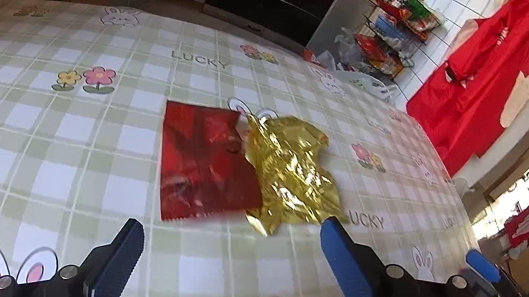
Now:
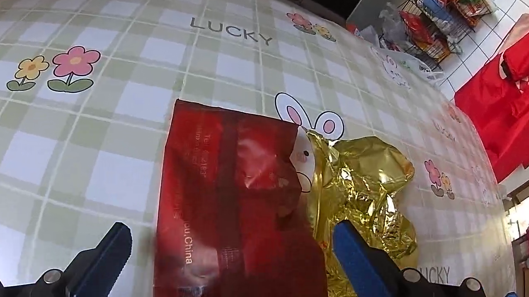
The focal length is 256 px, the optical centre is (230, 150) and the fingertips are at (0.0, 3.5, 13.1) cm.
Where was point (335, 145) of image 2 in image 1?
[265, 121]
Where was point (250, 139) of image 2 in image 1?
[211, 118]
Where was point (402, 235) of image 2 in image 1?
[321, 179]
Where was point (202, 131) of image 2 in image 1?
[184, 115]
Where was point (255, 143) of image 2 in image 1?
[215, 119]
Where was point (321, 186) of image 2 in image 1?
[256, 145]
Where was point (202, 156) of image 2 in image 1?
[185, 126]
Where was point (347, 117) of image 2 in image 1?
[281, 112]
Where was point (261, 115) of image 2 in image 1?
[218, 108]
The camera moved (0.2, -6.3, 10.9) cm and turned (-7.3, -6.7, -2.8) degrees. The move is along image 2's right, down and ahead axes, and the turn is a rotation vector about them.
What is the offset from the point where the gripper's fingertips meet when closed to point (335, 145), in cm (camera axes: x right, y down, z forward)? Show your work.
Match in image 1: (265, 121)
Lens distortion: small
Corrected for the turn = (265, 121) rotated by (7.3, 6.7, 2.8) degrees = (300, 89)
Shift in y = 89 - 145 = -56 px
Pixels from centre = 89 - 150 = -61 px
Depth = (focal length * move down - pixels from centre * move ahead) / shift = (256 * (-6.3) - (-61) * 10.9) / (-56) = (-1612.8 - (-664.9)) / (-56) = -947.9 / (-56) = 16.9 cm
Right of the camera: about 7.4 cm
Down from the camera: about -0.4 cm
From the fingertips = (right, down, depth) - fingertips = (7.4, -0.4, 16.9) - (0.0, 3.5, 13.1) = (7.4, -3.9, 3.8) cm
Between the fingers? no
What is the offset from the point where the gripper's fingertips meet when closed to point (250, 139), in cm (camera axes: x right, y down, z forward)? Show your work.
Match in image 1: (211, 118)
Lens distortion: small
Corrected for the turn = (211, 118) rotated by (7.3, 6.7, 2.8) degrees = (243, 84)
Shift in y = 84 - 139 = -55 px
Pixels from centre = 84 - 150 = -66 px
Depth = (focal length * move down - pixels from centre * move ahead) / shift = (256 * (-6.3) - (-66) * 10.9) / (-55) = (-1612.8 - (-719.4)) / (-55) = -893.4 / (-55) = 16.2 cm
Right of the camera = (x - centre x) * depth / focal length = (250 - 230) * 16.2 / 256 = 1.3 cm
Down from the camera = (y - centre y) * depth / focal length = (139 - 150) * 16.2 / 256 = -0.7 cm
From the fingertips = (right, down, depth) - fingertips = (1.3, -0.7, 16.2) - (0.0, 3.5, 13.1) = (1.3, -4.2, 3.1) cm
Between the fingers? no
